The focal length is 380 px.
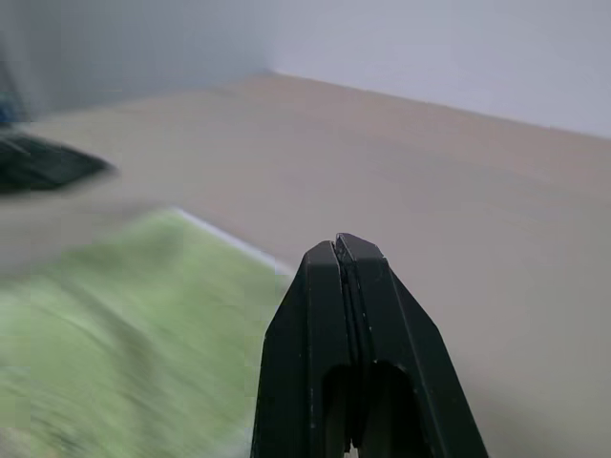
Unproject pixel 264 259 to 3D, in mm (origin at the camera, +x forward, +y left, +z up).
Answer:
(273, 26, -22)

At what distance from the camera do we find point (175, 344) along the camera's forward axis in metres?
0.208

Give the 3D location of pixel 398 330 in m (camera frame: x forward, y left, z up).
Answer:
(0.062, -0.016, -0.017)

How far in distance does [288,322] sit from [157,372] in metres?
0.154

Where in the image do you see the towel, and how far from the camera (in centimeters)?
(123, 314), 22.9 centimeters

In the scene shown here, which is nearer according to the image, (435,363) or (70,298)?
(435,363)

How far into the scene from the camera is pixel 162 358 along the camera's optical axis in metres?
0.200

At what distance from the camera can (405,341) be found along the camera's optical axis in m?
0.061

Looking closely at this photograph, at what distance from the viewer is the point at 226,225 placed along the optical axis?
0.311 metres

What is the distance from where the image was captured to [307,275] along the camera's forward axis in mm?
74

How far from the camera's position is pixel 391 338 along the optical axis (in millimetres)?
61

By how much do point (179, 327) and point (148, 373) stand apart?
34mm

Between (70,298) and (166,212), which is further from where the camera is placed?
(166,212)

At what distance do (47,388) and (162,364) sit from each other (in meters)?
0.056

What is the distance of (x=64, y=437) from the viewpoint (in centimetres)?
16.5

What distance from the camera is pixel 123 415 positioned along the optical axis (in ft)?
0.556

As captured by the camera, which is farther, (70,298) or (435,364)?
(70,298)
